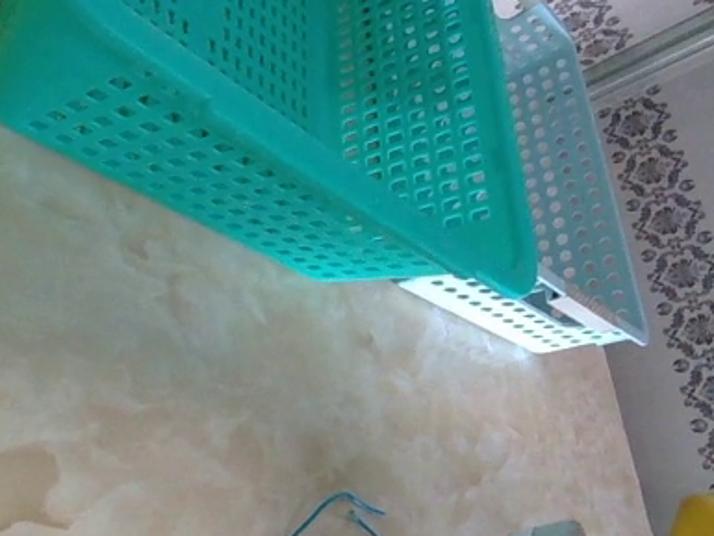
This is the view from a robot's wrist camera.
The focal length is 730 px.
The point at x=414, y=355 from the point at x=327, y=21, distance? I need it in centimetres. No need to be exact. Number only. 22
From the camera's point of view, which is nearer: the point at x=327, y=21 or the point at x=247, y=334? point at x=247, y=334
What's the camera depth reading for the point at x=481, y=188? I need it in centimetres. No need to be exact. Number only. 37
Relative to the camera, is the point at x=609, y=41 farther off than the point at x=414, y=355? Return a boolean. True
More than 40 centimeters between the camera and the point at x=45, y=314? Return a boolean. False
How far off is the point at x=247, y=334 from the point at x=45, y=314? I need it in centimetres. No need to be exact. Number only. 10
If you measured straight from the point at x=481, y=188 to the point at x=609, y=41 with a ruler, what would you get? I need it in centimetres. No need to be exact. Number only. 53
